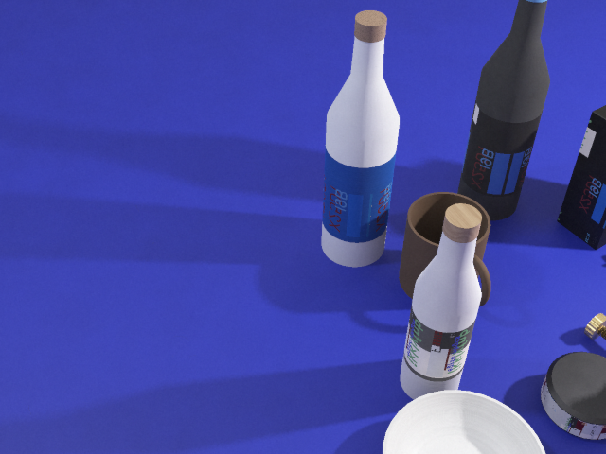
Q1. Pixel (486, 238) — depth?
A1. 84.2 cm.

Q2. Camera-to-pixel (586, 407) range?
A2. 75.8 cm.

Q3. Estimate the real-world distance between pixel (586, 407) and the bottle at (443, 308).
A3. 18.5 cm.

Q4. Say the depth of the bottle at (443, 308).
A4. 70.1 cm.

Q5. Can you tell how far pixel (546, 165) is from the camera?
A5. 107.4 cm.

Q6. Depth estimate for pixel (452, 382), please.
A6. 78.0 cm.

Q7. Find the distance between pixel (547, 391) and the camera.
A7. 77.9 cm.

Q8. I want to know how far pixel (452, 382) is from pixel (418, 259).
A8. 14.1 cm.

